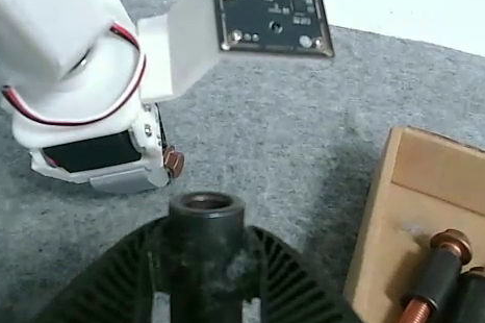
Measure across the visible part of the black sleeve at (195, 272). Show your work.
Real span ≈ 2.4 cm
Opposite edges: (160, 281), (259, 258)
Apparent span = sqrt((259 - 160)^2 + (281 - 258)^2) = 102 px
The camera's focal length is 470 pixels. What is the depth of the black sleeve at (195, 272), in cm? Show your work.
Distance from the camera = focal length * real span / apparent span = 470 * 2.4 / 102 = 11.1 cm
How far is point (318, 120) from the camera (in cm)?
32.5
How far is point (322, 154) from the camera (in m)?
0.298
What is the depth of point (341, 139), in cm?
31.4
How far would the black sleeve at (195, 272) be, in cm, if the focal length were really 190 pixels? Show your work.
Distance from the camera = focal length * real span / apparent span = 190 * 2.4 / 102 = 4.5 cm
